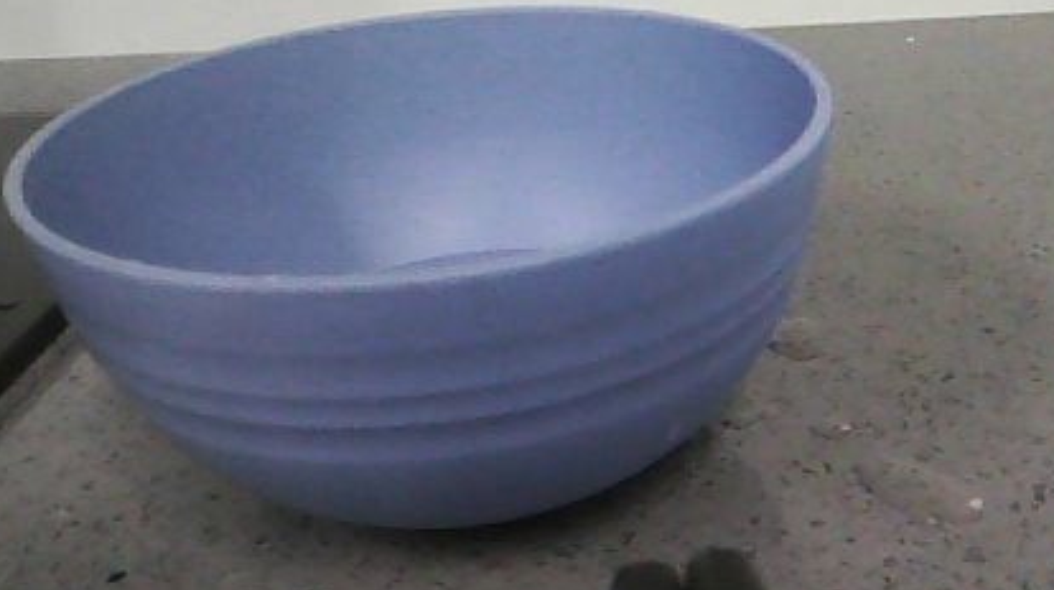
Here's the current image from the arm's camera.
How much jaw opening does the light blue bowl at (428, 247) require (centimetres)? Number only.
11.8
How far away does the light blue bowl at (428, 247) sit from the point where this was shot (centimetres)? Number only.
31.2
